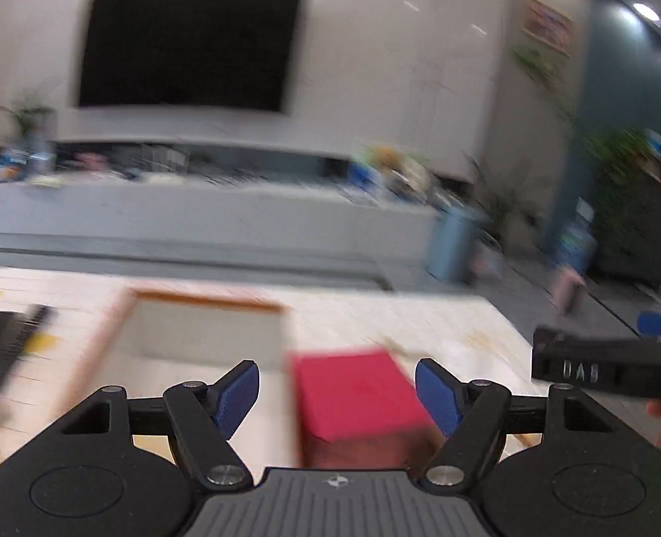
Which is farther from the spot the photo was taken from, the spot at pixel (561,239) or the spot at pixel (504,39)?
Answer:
spot at pixel (561,239)
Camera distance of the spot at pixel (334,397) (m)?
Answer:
0.31
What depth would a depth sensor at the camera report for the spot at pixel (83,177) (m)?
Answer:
1.56
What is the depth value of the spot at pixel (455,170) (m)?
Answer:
2.00
